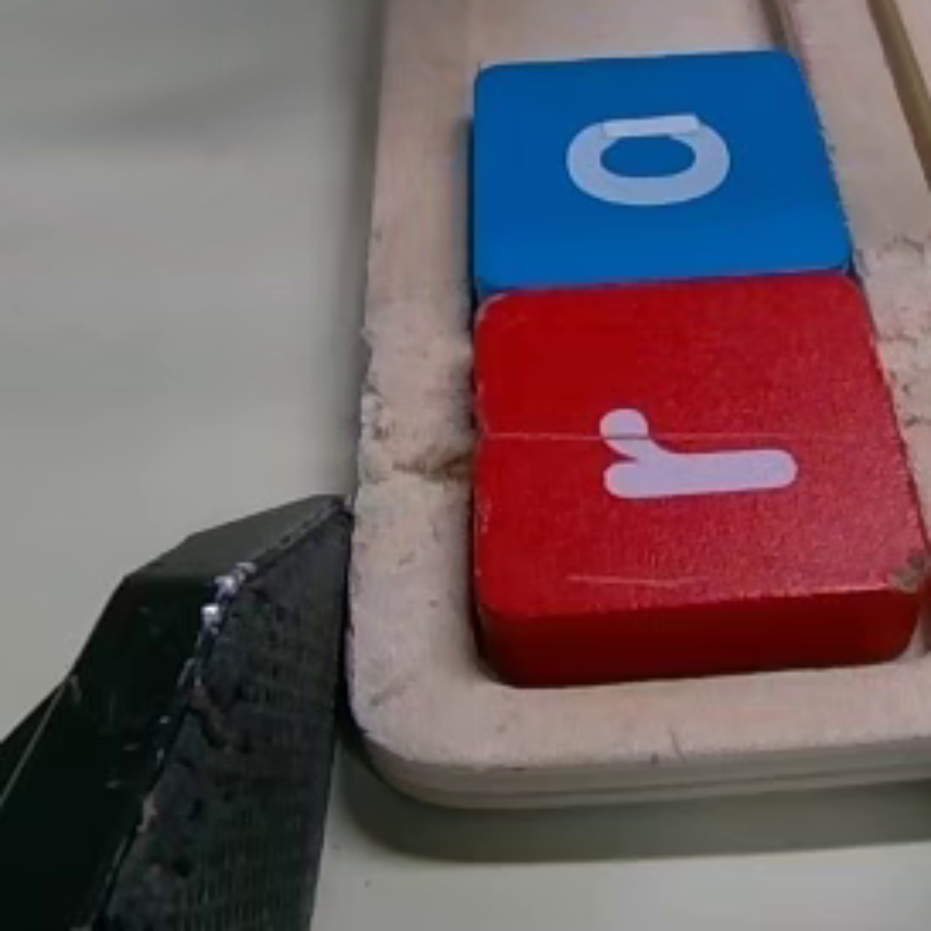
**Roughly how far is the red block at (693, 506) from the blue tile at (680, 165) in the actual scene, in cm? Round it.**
4 centimetres

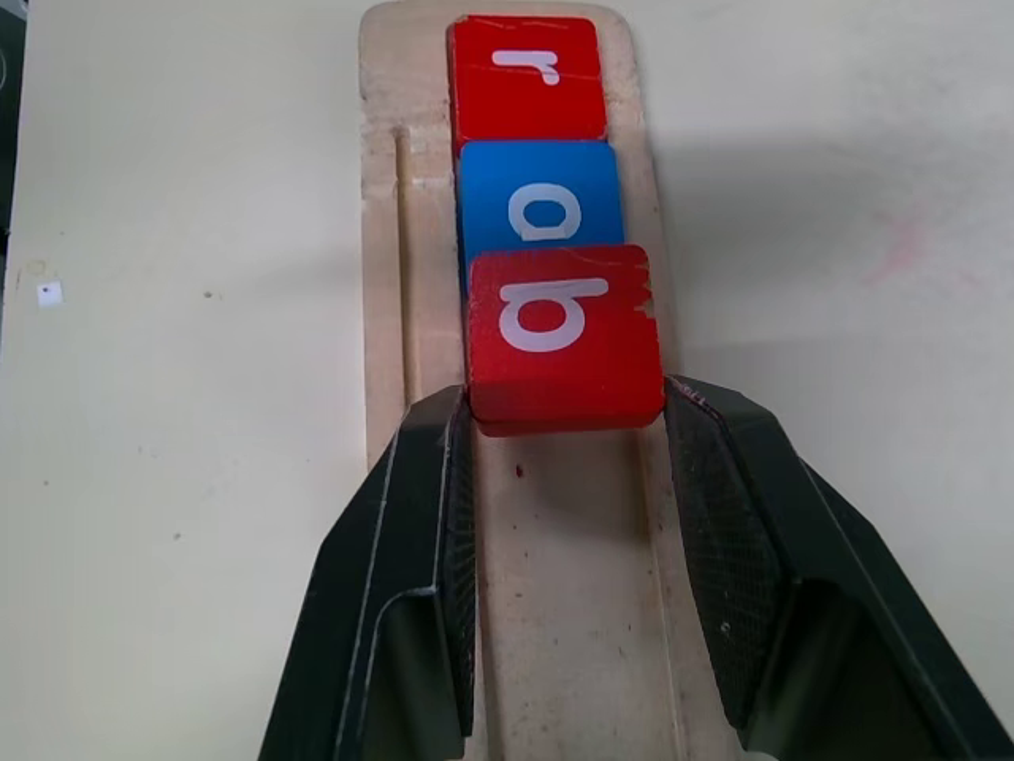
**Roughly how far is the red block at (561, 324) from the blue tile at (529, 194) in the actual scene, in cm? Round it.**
4 centimetres

